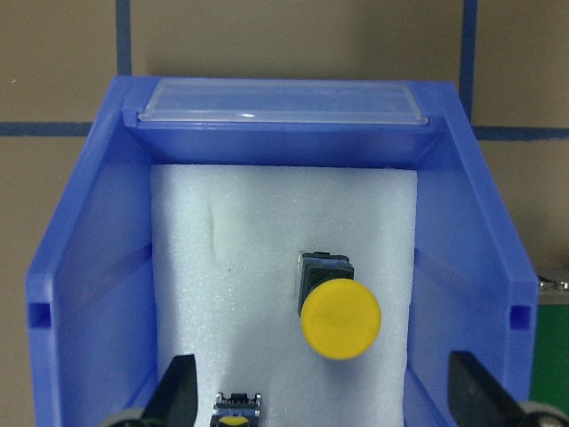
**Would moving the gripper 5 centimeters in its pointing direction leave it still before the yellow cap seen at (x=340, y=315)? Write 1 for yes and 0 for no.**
0

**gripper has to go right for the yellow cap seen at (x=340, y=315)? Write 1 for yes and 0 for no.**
1

